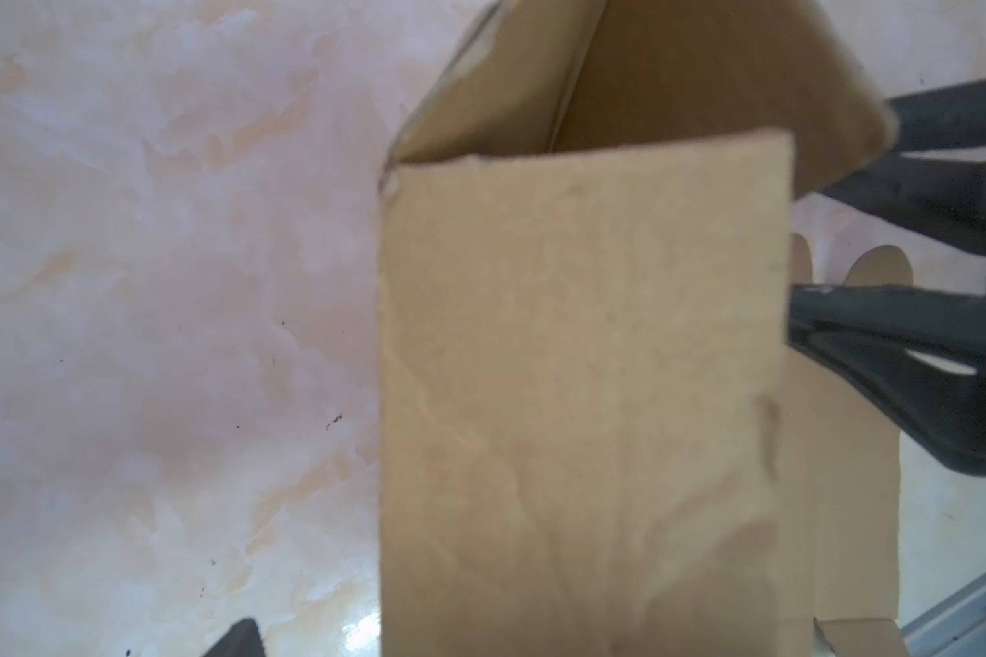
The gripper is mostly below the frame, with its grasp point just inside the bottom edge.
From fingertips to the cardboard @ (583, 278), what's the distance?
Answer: Approximately 0.077 m
